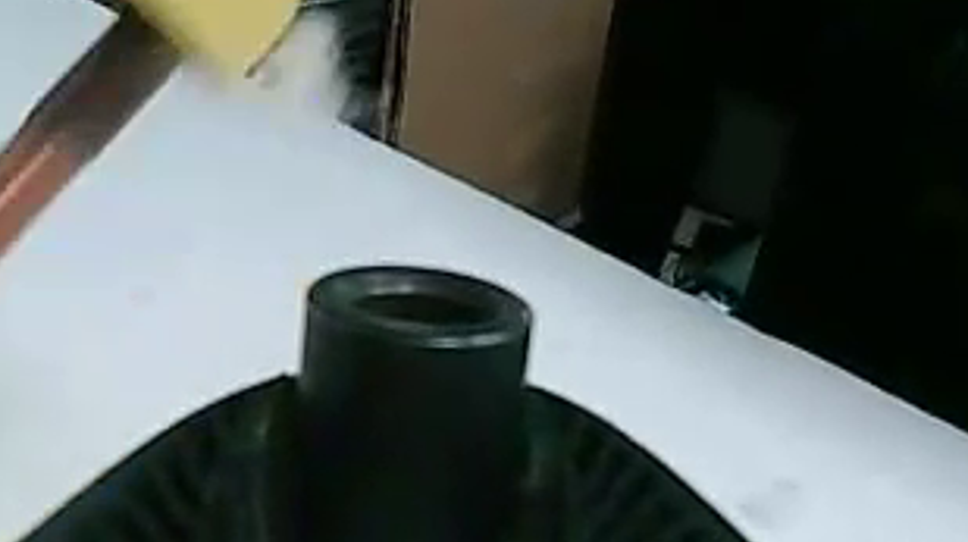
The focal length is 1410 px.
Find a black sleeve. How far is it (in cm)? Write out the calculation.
Location: (405, 534)
Edge pixels: (272, 494), (522, 513)
Size in the image = sqrt((522 - 272)^2 + (513 - 494)^2) = 251 px
Physical size ≈ 2.1 cm
Depth = focal length * physical size / size in the image = 1410 * 2.1 / 251 = 11.8 cm
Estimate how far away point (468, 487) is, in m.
0.117
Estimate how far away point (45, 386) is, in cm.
34.5
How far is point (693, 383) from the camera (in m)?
0.429
